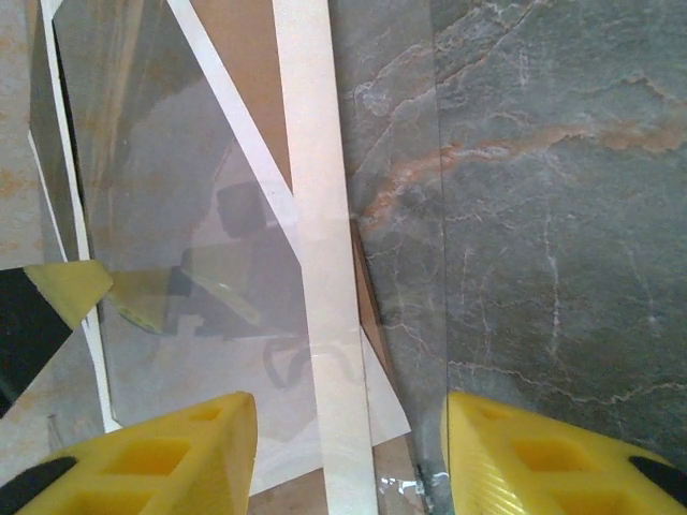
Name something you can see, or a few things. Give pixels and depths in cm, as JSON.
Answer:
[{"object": "brown board", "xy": [247, 64], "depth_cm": 15.0}, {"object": "mat strip", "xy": [322, 268], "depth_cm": 13.6}]

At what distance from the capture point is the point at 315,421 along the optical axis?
149mm

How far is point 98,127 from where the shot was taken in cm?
27.1

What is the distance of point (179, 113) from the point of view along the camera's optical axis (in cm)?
18.9

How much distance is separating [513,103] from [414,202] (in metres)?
0.033

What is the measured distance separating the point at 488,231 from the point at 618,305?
0.030m

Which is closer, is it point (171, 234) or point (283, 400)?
point (283, 400)

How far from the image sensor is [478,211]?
0.321 ft

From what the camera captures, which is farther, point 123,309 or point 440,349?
point 123,309

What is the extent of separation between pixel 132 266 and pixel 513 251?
9.26 inches

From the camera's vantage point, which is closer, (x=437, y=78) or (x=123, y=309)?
(x=437, y=78)

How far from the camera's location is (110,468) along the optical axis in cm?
6.3

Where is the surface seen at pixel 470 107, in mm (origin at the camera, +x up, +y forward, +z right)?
(33, 96, 28)

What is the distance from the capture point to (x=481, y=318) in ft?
0.332

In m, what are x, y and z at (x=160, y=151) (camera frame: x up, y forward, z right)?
(0.051, 0.209, -0.094)

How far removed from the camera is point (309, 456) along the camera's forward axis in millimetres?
154

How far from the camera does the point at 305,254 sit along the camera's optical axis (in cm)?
14.1

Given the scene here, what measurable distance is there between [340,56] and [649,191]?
8.5cm
